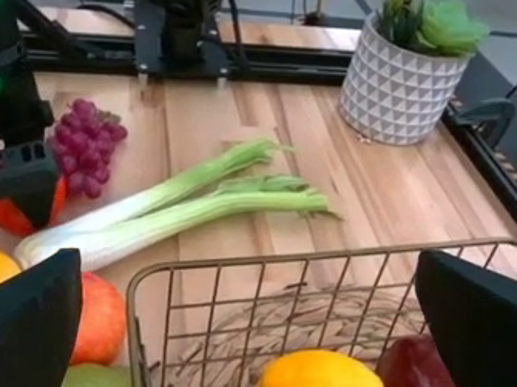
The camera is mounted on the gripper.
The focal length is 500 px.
Taking the long green-white leek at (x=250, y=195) as reference, does the red apple lie to the right or left of it in the picture?
[1] left [2] right
=> [1] left
To bring the red apple over to the long green-white leek, does the robot need to move it down or up in the image?
[1] down [2] up
=> [2] up
Is 200 mm forward too short, in the sense that the gripper's fingertips would stop short of the long green-white leek?
[1] No [2] Yes
=> [2] Yes
